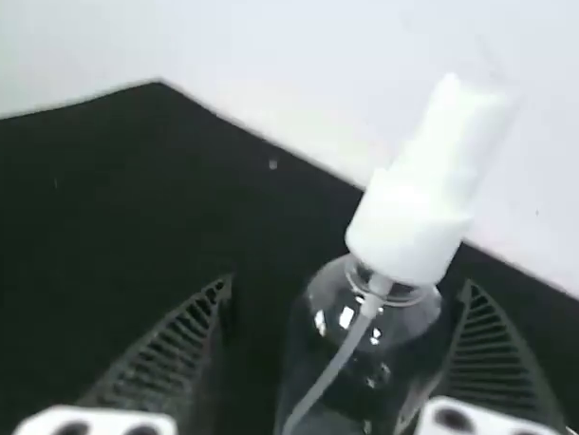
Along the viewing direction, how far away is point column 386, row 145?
31.9 centimetres
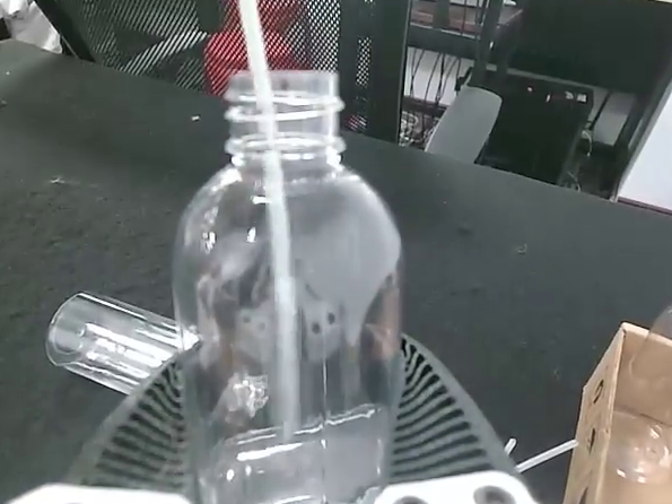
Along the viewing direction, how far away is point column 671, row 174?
164.3 centimetres
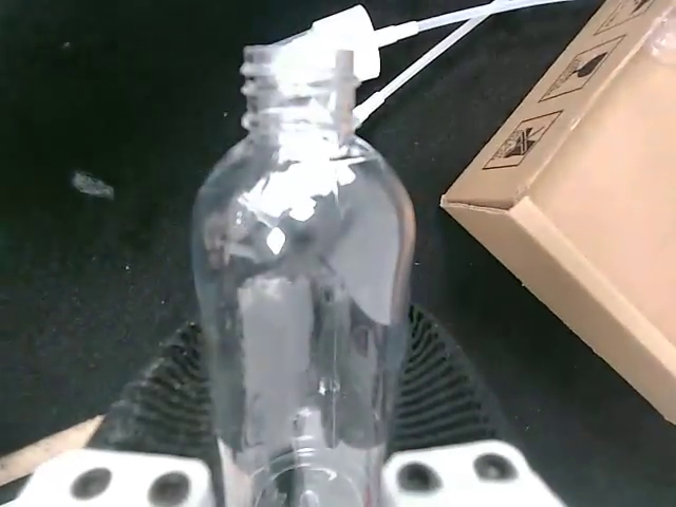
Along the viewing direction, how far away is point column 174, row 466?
7.7 centimetres
